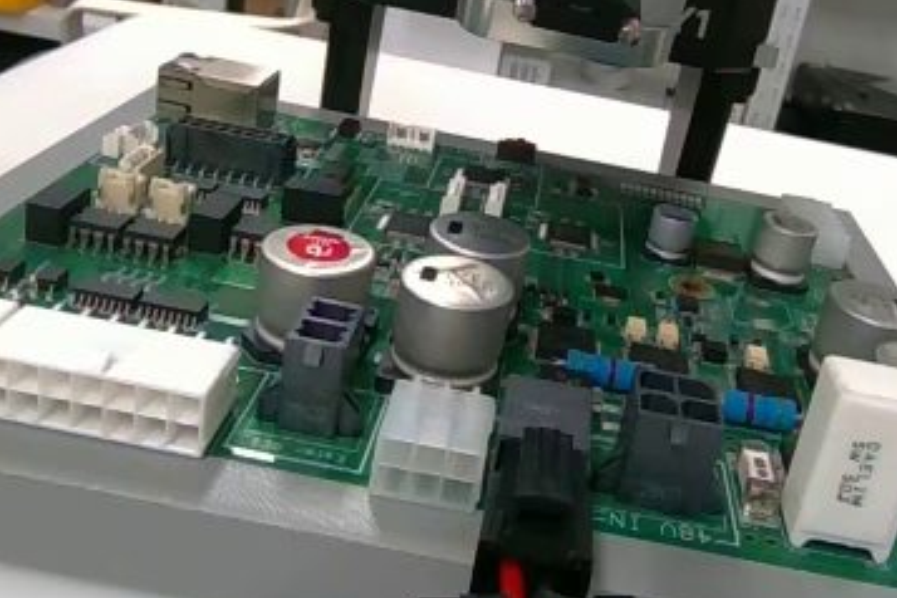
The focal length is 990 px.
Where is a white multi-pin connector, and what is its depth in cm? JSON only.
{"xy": [94, 393], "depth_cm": 13.0}
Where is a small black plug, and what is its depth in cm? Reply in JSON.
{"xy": [543, 493], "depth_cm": 11.5}
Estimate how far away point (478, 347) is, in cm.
15.3
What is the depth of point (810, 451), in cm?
13.2
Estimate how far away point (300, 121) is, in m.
0.255
